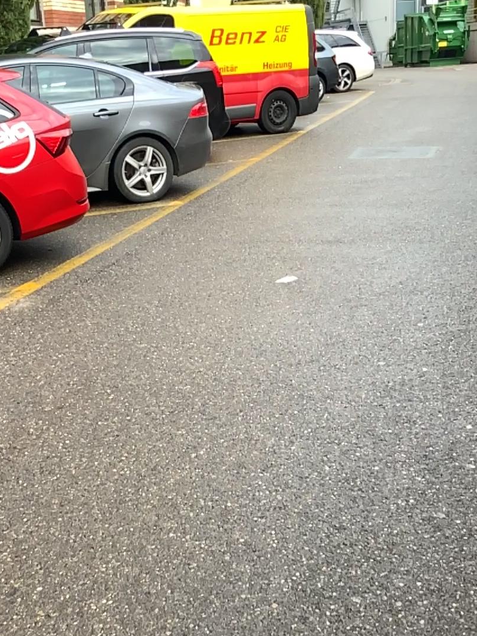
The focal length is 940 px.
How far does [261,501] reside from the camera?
3.23 m

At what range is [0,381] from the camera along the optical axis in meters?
4.49

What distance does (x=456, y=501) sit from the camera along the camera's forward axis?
10.4ft

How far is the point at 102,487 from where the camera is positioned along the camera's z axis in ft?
11.0

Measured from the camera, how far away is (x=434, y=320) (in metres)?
5.04

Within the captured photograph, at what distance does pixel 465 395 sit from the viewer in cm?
408

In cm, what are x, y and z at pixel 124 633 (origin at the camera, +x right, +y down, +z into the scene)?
(-31, 86, 249)

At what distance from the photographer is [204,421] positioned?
3.94 metres

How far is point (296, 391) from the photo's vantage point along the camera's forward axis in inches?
167

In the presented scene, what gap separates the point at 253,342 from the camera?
4876 millimetres
